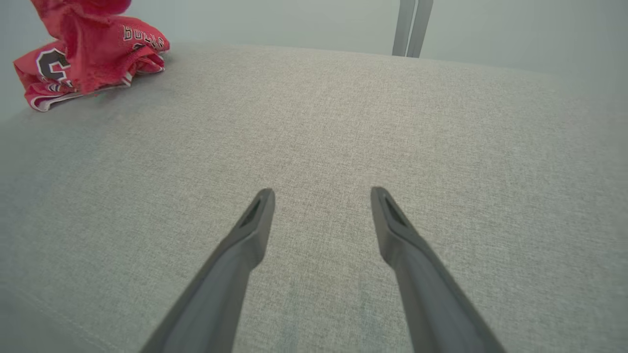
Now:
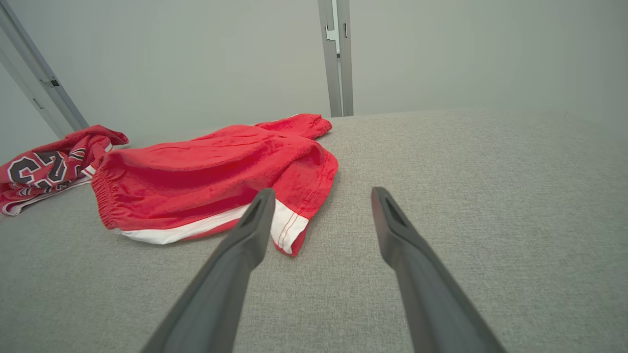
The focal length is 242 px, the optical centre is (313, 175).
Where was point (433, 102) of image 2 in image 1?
[520, 62]
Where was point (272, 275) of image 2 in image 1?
[331, 241]
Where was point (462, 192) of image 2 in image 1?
[579, 189]
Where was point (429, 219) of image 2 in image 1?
[535, 215]
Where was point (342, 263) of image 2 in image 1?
hidden
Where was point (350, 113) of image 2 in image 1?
[416, 53]
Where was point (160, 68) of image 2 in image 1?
out of view
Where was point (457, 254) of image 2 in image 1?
[567, 268]
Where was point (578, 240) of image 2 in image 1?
out of view
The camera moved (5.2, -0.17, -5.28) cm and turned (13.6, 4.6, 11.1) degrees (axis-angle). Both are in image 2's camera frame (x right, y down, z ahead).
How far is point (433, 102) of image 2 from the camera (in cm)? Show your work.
Match in image 1: (520, 62)
Lens distortion: too large to triangulate
Depth by eye ≈ 74.0 cm
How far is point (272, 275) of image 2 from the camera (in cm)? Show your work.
Match in image 1: (331, 241)
Lens distortion: small
Without the rotation = (331, 241) rotated by (-13.6, -4.6, -11.1) degrees = (332, 304)
Parallax in x = 332 − 272 = 60 px
Pixels from centre = 332 − 313 = 19 px
Depth = (focal length × move right − pixels from centre × move ahead) ÷ parallax = (242 × 5.2 − 19 × (-5.28)) ÷ 60 = (1258.4 − (-100.32)) ÷ 60 = 1358.72 ÷ 60 = 22.6 cm
